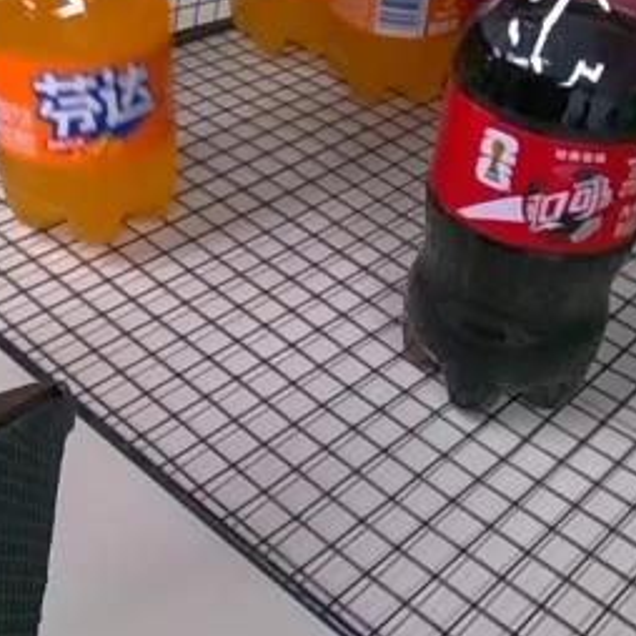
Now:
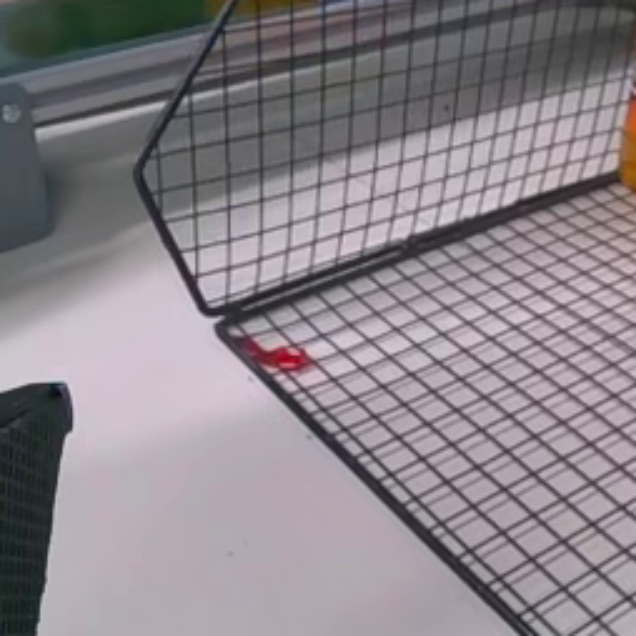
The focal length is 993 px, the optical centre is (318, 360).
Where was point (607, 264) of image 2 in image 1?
[218, 104]
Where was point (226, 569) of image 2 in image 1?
out of view
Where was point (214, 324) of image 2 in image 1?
out of view
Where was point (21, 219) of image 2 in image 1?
out of view
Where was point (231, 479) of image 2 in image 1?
out of view
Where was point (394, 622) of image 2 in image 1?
out of view
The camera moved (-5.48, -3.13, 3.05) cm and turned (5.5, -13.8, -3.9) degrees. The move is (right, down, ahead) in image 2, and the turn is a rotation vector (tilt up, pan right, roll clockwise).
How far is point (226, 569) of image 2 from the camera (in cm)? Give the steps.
In image 1: out of view, so can't triangulate
Depth ~ 27.5 cm
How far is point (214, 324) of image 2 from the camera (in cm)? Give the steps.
In image 1: out of view, so can't triangulate
Depth ~ 37.1 cm
